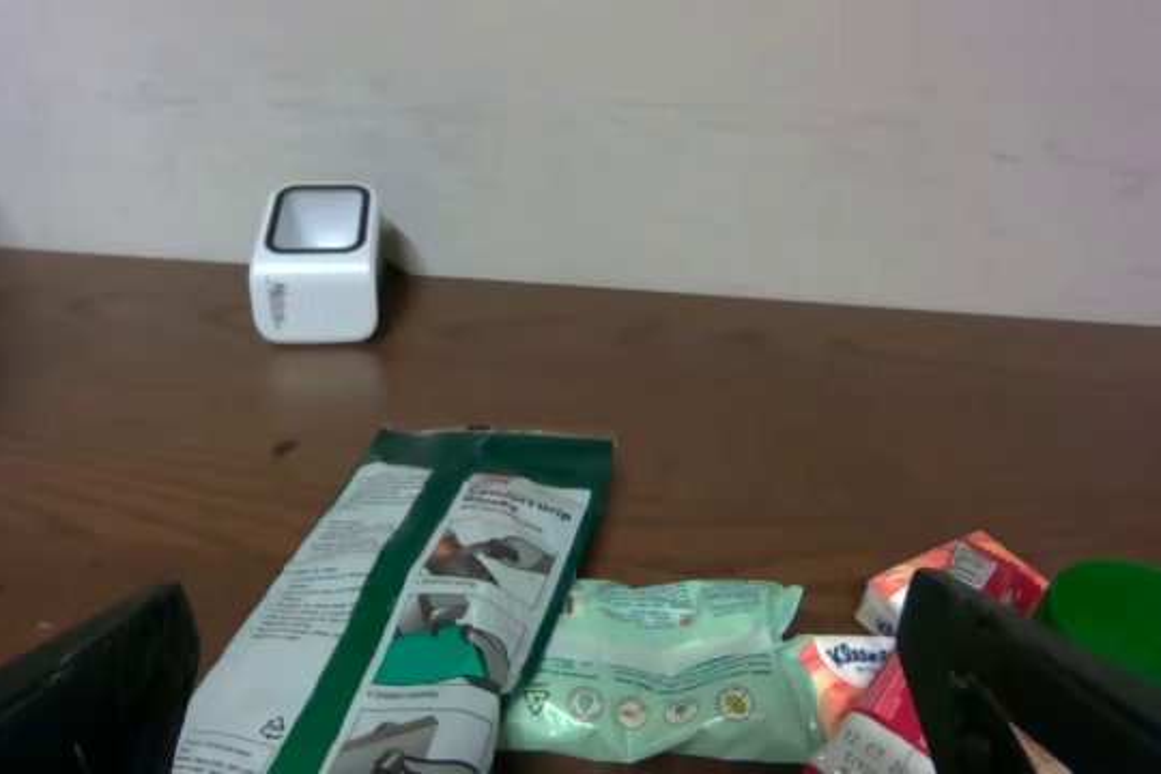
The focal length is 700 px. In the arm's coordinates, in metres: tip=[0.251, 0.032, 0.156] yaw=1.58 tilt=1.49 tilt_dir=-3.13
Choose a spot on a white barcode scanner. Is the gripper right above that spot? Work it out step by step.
White barcode scanner: at (314, 261)
Where the gripper would land: below the image
Offset right in the image ≈ -0.157 m
Offset up in the image ≈ 0.402 m
Image right, in the arm's axes = (cos(yaw), sin(yaw)) = (cos(1.58), sin(1.58)) = (-0.009, 1.000)
Image up, in the arm's axes = (-sin(yaw), cos(yaw)) = (-1.000, -0.009)
Move = offset right × image right + offset up × image up = -0.157 × (-0.009, 1.000) + 0.402 × (-1.000, -0.009) = (-0.401, -0.161) m
Target = tip + move = (0.251, 0.032) + (-0.401, -0.161) = (-0.150, -0.129) m
Distance to move = √((-0.401)² + (-0.161)²) = 0.432 m
Lined up (within 0.02 m)? 0.432 ≥ 0.02, so no
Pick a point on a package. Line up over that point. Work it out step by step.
Package: at (385, 646)
Where the gripper would land: below the image
Offset right in the image ≈ -0.055 m
Offset up in the image ≈ 0.112 m
Image right, in the arm's axes = (cos(yaw), sin(yaw)) = (cos(1.58), sin(1.58)) = (-0.009, 1.000)
Image up, in the arm's axes = (-sin(yaw), cos(yaw)) = (-1.000, -0.009)
Move = offset right × image right + offset up × image up = -0.055 × (-0.009, 1.000) + 0.112 × (-1.000, -0.009) = (-0.112, -0.056) m
Target = tip + move = (0.251, 0.032) + (-0.112, -0.056) = (0.139, -0.024) m
Distance to move = √((-0.112)² + (-0.056)²) = 0.125 m
Lined up to begin with (within 0.02 m)? 0.125 ≥ 0.02, so no
